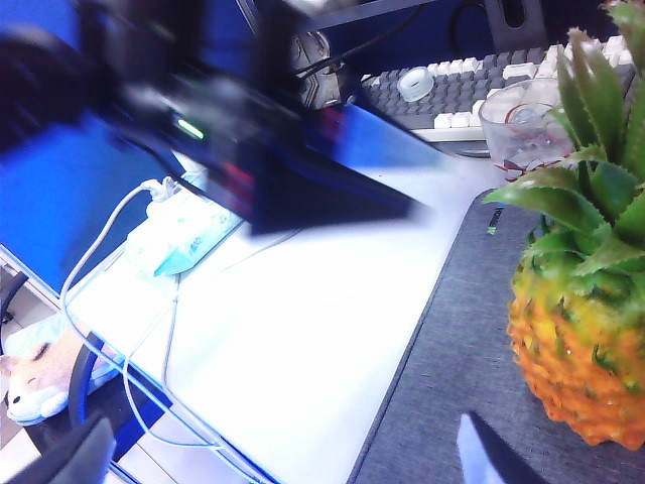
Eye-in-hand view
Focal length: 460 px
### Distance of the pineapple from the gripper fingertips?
166 mm.

